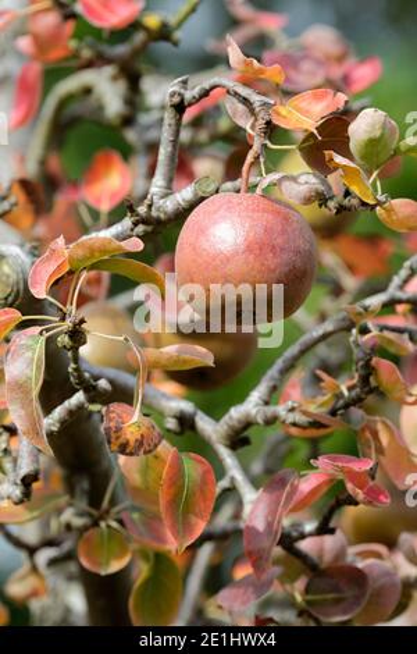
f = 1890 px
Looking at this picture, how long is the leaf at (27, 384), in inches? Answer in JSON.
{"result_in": 2.2}

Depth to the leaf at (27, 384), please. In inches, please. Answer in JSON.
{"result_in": 36.3}

